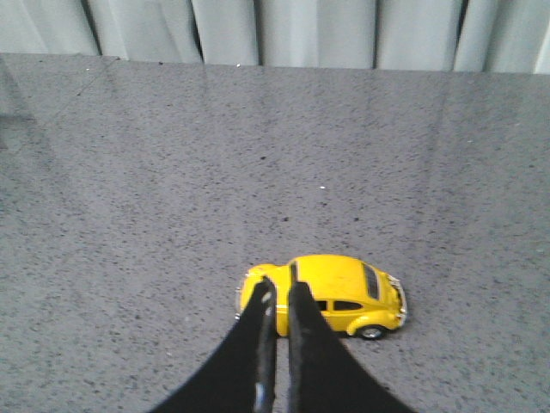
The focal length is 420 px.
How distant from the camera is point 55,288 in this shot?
12.62 inches

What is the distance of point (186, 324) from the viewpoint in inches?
11.45

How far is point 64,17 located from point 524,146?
619 mm

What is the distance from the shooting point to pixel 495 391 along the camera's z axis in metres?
0.25

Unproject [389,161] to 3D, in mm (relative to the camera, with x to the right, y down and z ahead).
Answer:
(109, -35, 410)

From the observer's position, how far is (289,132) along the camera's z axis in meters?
0.46

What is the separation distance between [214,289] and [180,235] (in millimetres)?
66

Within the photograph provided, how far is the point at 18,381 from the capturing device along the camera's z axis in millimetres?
269

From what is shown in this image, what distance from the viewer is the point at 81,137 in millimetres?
475

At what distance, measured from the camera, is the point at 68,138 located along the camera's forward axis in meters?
0.47

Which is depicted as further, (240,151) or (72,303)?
(240,151)

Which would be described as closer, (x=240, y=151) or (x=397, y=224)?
(x=397, y=224)

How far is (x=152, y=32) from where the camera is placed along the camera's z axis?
0.58 m

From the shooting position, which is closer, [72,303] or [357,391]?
[357,391]

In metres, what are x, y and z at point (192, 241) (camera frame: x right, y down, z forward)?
(-0.071, 0.036, 0.348)

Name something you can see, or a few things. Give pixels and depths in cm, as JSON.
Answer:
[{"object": "beetle", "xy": [344, 293], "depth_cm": 26.0}]

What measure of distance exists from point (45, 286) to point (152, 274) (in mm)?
80

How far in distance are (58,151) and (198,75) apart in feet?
0.69
